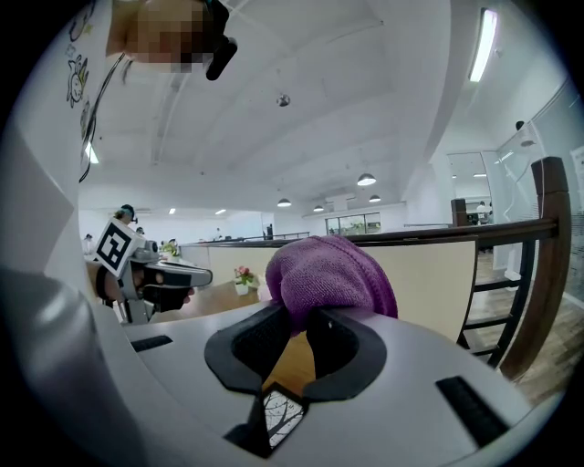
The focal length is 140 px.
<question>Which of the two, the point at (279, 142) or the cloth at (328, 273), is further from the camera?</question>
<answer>The point at (279, 142), I'd say.</answer>
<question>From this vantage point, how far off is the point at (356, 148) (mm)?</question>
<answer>That's 3543 mm.</answer>
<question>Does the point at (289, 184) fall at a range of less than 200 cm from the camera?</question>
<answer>no</answer>
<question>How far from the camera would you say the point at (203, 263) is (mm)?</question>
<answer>That's 1328 mm.</answer>
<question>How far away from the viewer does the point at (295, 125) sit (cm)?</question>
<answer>Depth: 281.1 cm.</answer>
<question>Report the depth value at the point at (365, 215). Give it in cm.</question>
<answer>552.3 cm or so.</answer>
